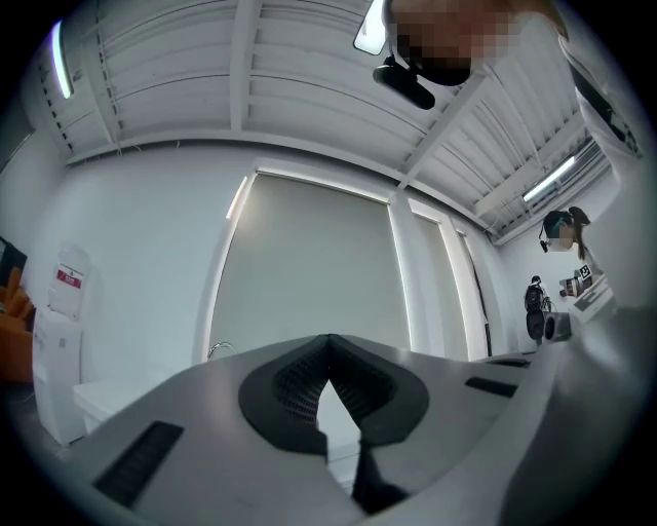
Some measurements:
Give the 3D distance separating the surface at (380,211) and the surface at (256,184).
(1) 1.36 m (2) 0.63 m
(1)
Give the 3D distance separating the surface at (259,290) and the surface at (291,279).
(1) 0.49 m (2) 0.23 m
(2)
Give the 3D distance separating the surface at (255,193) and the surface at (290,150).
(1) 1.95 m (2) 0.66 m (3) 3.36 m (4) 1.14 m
(2)
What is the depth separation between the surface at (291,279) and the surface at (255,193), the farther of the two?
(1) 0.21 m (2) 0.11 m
(1)
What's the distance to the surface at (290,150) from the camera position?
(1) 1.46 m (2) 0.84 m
(1)
